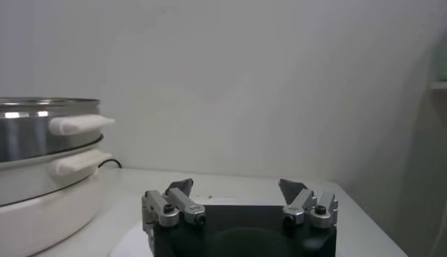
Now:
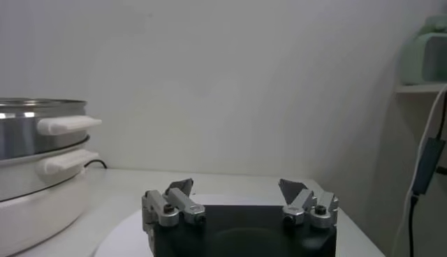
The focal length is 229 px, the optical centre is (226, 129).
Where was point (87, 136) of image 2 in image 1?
[101, 136]
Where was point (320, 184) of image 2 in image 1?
[342, 187]
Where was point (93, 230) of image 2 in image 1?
[107, 233]
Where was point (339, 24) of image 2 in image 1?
[365, 16]
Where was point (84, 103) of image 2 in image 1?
[98, 101]
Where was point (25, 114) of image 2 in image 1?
[38, 114]
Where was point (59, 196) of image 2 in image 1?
[72, 198]
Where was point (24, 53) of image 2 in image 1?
[42, 53]
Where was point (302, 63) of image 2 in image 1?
[324, 59]
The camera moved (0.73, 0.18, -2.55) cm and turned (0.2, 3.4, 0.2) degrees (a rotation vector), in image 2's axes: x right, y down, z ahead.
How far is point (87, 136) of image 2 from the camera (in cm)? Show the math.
Match in image 1: (101, 136)
Lens distortion: small
Without the rotation = (101, 136) rotated by (-0.2, -3.4, -0.2) degrees = (83, 138)
Disparity in x = 83 - 87 = -4 px, too small to triangulate
Depth by eye: about 44.8 cm
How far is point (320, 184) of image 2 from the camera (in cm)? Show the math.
Match in image 1: (342, 187)
Lens distortion: small
Without the rotation = (342, 187) rotated by (-0.2, -3.4, -0.2) degrees = (326, 186)
Disparity in x = 326 - 320 = 6 px, too small to triangulate
Depth by eye: about 69.1 cm
